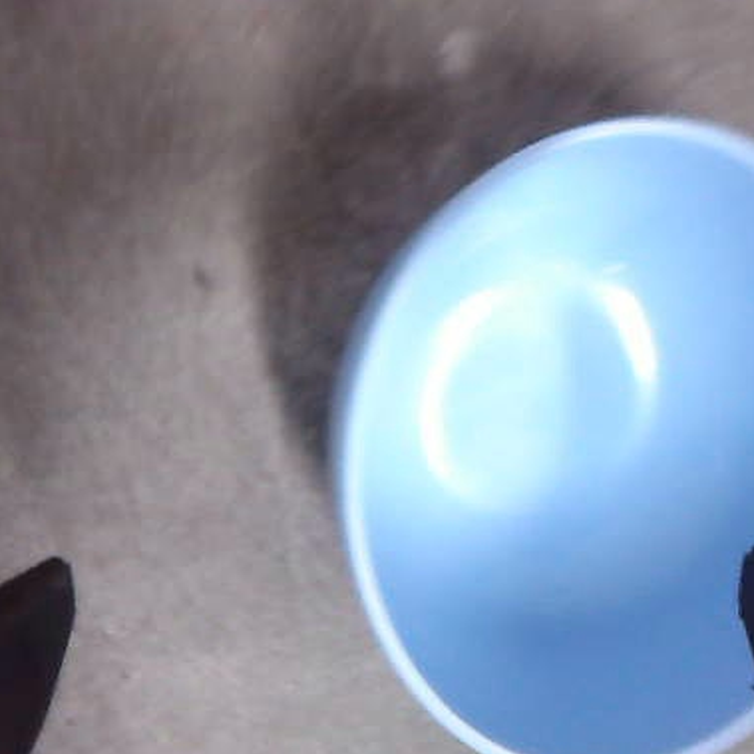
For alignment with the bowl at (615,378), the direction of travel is right.
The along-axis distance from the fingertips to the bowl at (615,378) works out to 5 inches.
